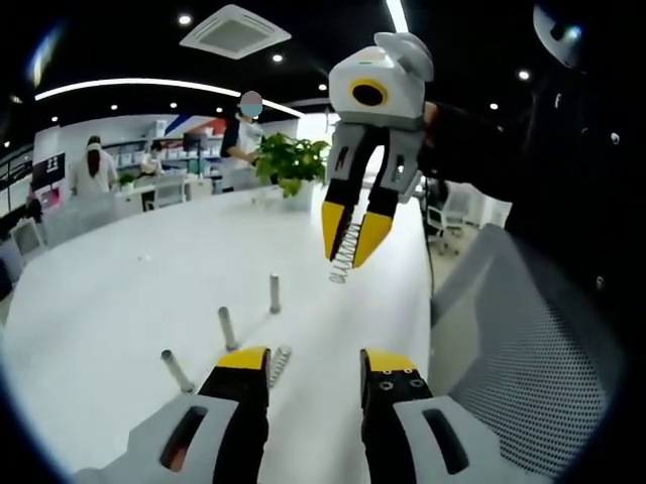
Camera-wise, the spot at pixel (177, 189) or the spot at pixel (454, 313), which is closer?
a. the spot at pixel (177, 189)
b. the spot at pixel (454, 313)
b
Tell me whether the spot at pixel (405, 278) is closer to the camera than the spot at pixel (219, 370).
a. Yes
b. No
b
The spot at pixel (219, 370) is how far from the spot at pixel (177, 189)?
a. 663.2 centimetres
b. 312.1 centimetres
b
